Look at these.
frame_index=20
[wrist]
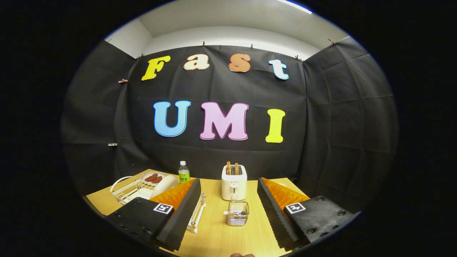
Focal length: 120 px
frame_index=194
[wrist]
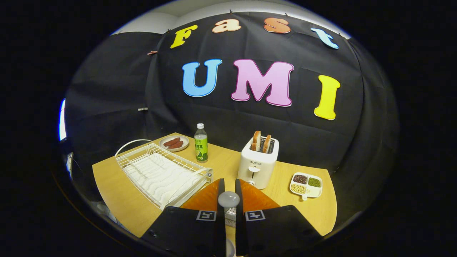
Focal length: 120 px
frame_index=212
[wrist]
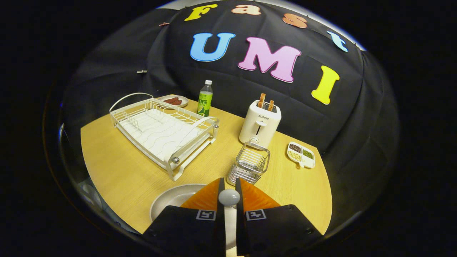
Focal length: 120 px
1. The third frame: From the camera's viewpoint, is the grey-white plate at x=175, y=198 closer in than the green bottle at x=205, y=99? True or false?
True.
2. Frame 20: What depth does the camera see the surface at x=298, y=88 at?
88.1cm.
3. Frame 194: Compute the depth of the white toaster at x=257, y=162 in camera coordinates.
34.1cm.
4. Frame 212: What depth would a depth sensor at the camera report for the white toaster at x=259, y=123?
37.0cm.
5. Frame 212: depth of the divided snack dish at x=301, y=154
44.6cm.
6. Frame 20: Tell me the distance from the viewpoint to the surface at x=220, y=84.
81.2cm.
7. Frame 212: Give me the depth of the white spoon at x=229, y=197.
8.7cm.
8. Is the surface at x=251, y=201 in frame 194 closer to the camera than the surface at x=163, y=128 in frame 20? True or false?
True.
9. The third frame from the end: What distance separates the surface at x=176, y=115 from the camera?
78.4cm.
